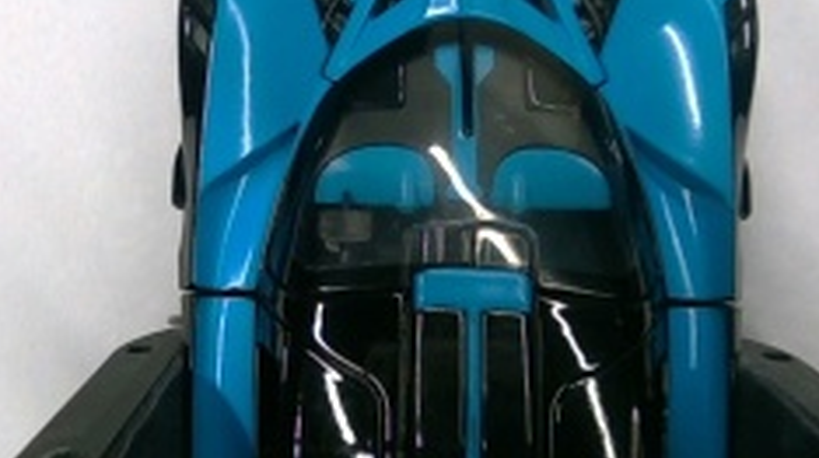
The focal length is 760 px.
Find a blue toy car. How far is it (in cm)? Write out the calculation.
Location: (467, 68)
Edges: (189, 318), (732, 321)
Span in pixels = sqrt((732 - 189)**2 + (321 - 318)**2) = 543 px
Actual span ~ 5.7 cm
Depth = focal length * actual span / span in pixels = 760 * 5.7 / 543 = 8.0 cm
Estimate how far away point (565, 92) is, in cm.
8.1
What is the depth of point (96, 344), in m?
0.14
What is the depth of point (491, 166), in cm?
8.1
